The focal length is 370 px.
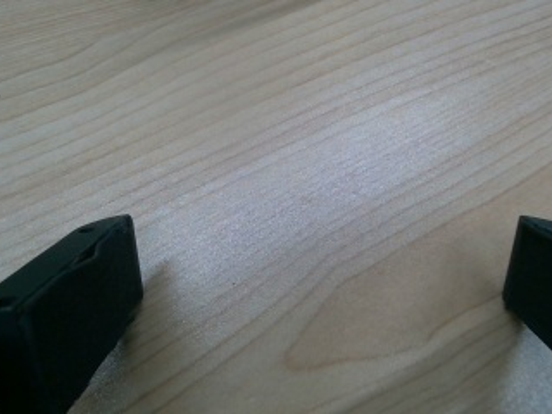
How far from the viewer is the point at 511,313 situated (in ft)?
0.31

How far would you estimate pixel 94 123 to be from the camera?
122 mm

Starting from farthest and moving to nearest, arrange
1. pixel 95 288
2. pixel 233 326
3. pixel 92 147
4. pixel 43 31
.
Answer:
pixel 43 31 > pixel 92 147 > pixel 233 326 > pixel 95 288

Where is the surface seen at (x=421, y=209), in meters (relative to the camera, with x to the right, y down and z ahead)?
(0.042, 0.001, 0.107)

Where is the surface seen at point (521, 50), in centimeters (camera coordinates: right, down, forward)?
(9.1, -5.7, 13.4)

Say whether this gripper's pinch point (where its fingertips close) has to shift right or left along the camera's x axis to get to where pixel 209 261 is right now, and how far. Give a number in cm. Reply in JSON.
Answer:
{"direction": "left", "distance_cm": 3.1}

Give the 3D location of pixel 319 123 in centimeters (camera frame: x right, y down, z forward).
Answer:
(1.4, -2.7, 12.1)

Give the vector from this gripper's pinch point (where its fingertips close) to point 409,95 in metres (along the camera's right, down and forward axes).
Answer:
(0.033, -0.044, 0.013)

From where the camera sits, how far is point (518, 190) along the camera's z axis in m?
0.11

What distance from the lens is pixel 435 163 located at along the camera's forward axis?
0.373 ft

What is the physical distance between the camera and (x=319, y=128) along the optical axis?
4.71 inches

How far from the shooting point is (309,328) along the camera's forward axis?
0.09m

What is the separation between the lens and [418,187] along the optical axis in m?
0.11

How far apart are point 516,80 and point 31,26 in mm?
179

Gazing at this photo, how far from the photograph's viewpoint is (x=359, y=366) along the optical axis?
8.9 centimetres

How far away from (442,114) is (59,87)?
13.0cm

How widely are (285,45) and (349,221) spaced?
0.07 metres

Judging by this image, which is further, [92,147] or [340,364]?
[92,147]

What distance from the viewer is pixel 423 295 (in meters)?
0.10

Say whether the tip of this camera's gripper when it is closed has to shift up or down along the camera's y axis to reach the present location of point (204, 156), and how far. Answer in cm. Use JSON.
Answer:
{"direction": "up", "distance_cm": 2.2}

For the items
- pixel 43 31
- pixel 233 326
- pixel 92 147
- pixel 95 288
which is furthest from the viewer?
pixel 43 31

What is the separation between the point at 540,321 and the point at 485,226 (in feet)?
0.11

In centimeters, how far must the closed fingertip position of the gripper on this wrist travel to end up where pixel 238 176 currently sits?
2.8

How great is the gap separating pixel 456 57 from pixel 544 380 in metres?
0.11

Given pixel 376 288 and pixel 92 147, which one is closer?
pixel 376 288

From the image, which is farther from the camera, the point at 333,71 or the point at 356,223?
the point at 333,71
